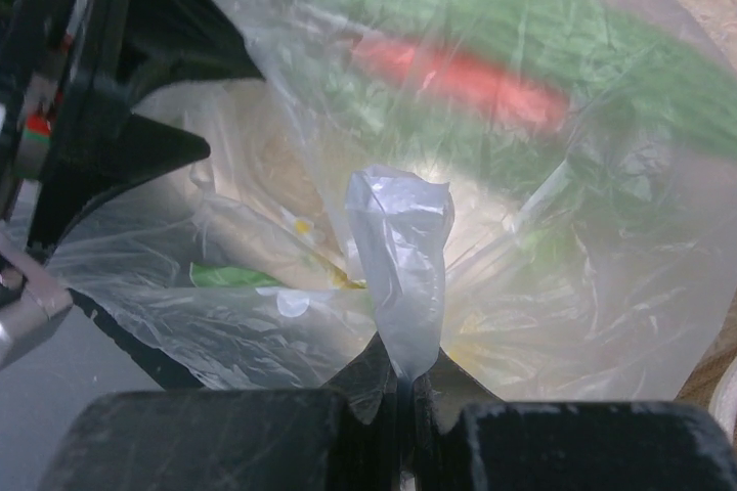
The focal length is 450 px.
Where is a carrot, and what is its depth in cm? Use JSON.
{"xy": [517, 101], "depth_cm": 30.1}
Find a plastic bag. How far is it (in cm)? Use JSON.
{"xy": [583, 120], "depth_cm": 29.7}
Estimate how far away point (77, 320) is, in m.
0.404
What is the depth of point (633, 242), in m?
0.303
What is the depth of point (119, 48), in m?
0.165
